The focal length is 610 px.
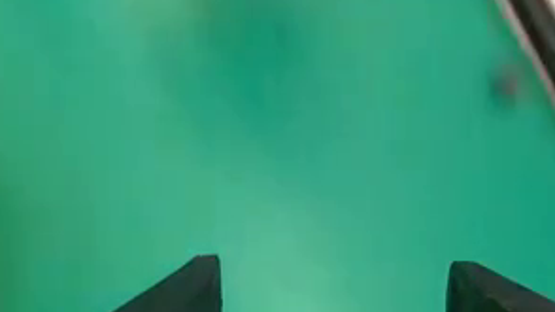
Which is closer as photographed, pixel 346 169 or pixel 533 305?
pixel 533 305

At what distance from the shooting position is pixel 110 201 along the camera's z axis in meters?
0.37

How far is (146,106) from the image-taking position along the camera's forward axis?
39.6 cm

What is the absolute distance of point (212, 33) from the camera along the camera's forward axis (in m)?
0.42

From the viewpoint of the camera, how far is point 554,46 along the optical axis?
43.6 centimetres

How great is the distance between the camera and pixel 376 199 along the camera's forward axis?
1.293 feet

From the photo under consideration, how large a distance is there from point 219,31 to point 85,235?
0.537ft

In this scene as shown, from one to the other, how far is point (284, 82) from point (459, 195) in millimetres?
138

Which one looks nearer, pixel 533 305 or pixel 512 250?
pixel 533 305

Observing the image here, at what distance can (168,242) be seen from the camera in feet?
1.20

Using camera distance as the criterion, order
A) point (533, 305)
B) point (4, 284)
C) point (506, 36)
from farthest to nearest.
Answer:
point (506, 36), point (4, 284), point (533, 305)

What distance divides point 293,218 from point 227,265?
0.167 ft

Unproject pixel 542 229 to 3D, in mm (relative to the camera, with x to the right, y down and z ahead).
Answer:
(171, 48, 391)

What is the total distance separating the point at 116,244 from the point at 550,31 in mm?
332

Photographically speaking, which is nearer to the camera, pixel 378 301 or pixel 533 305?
pixel 533 305

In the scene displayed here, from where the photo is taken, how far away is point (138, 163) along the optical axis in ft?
1.25

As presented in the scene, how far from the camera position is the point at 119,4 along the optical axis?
0.42m

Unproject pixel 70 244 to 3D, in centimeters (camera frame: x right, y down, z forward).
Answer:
(-12.1, 5.2, 35.8)

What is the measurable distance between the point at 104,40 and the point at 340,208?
0.630ft

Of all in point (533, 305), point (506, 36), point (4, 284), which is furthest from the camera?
point (506, 36)

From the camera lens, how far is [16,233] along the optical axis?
356 millimetres

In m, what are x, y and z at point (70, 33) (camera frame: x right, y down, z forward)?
(-0.138, -0.081, 0.412)

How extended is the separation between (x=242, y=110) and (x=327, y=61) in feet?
0.23
